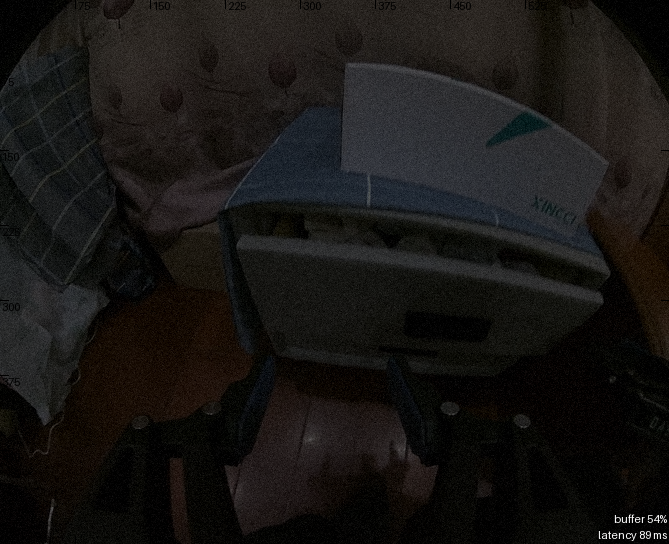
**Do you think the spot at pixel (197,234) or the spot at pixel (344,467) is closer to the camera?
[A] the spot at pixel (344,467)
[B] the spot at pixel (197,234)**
A

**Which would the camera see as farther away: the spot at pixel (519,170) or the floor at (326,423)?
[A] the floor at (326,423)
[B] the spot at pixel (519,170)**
A

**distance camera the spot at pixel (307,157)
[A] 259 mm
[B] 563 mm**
A

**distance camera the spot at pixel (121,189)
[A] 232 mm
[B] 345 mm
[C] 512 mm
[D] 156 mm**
C

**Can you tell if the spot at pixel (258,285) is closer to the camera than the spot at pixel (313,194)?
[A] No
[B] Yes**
A

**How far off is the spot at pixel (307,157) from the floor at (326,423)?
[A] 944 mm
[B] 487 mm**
B

